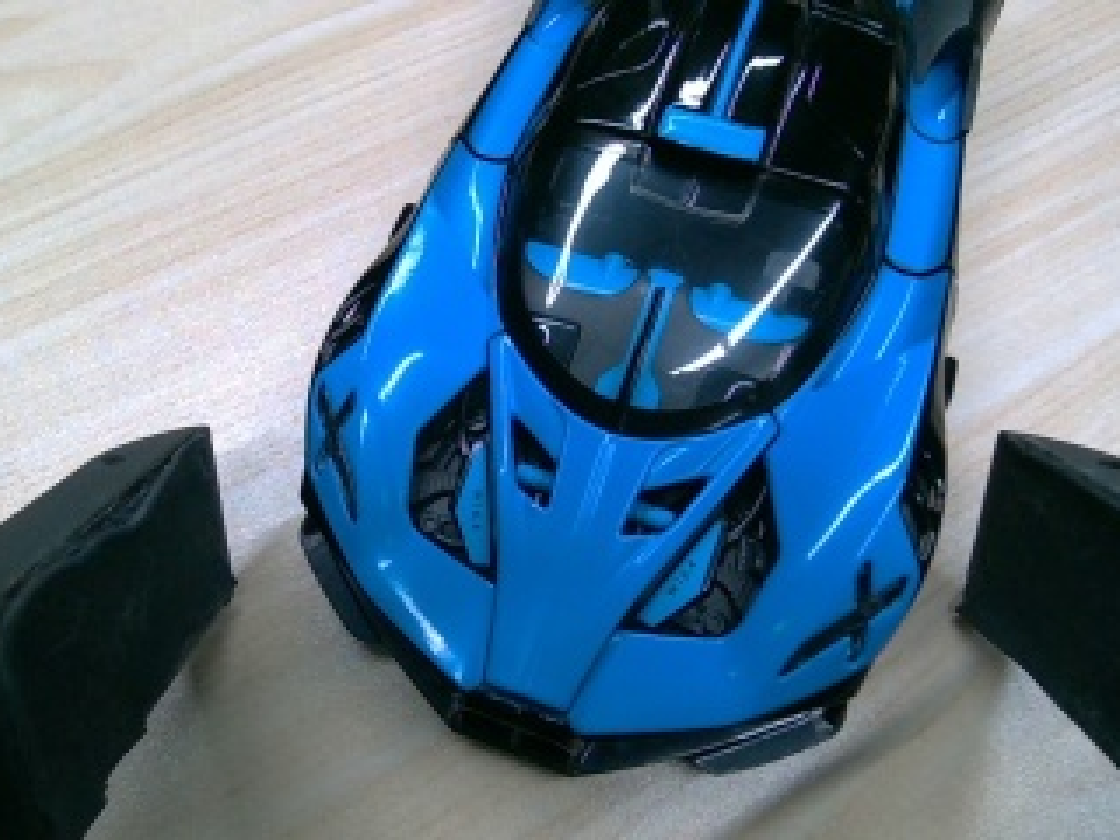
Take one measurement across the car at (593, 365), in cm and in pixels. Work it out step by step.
Physical size ~ 7.1 cm
Endpoints: (325, 335), (944, 405)
Apparent size = sqrt((944 - 325)**2 + (405 - 335)**2) = 623 px
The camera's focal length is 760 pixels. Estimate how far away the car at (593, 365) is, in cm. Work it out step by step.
Distance from the camera = focal length * physical size / apparent size = 760 * 7.1 / 623 = 8.7 cm
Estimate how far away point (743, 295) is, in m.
0.087
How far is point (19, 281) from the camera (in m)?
0.119
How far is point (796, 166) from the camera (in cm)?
9.0
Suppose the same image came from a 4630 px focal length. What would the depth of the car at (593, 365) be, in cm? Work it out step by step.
Distance from the camera = focal length * physical size / apparent size = 4630 * 7.1 / 623 = 52.8 cm
